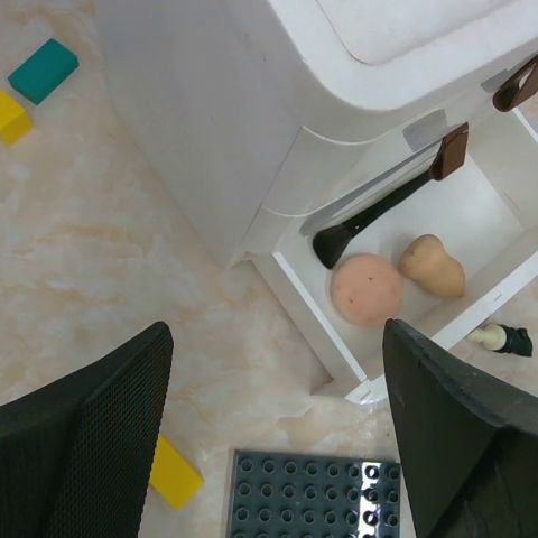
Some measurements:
Robot self-check: advance 18 cm in gripper direction; still short of the green brick seen at [49, 66]?
Yes
Robot self-check: advance 49 cm in gripper direction; still short of the drawer seen at [508, 212]?
No
Should the hand be moved left or right to match up with the green brick seen at [49, 66]?
Left
